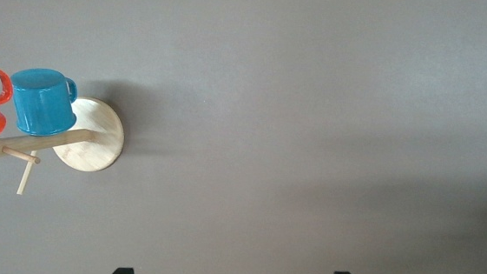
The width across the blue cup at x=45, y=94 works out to 0.080 m.
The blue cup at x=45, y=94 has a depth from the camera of 0.433 m.
